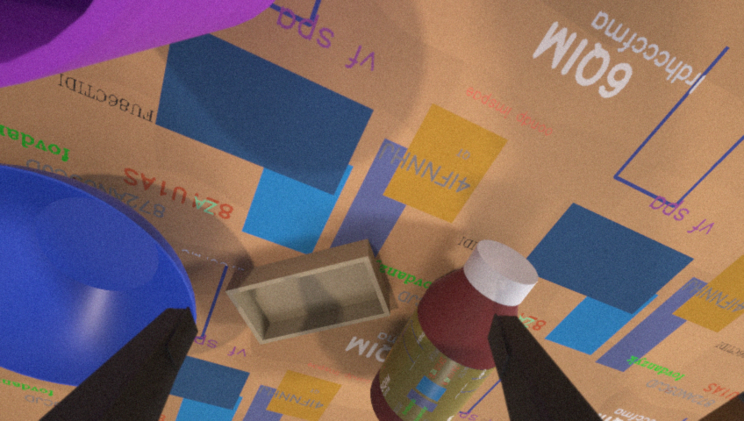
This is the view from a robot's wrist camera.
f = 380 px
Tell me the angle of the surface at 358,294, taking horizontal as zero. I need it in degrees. 0
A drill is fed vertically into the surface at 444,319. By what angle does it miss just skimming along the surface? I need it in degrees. 31
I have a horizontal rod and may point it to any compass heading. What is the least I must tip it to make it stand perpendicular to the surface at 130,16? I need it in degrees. 0
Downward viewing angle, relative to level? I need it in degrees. 60
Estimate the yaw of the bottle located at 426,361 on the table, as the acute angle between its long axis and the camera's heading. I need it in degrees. 22
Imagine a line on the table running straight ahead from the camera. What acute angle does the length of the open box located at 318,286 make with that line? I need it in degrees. 74
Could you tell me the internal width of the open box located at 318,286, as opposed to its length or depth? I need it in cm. 3.6
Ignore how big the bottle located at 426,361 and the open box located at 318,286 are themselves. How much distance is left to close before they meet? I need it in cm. 1.0
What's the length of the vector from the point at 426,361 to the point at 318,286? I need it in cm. 6.8
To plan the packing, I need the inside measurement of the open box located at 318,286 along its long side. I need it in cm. 7.0
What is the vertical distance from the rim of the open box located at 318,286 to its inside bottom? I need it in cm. 1.2
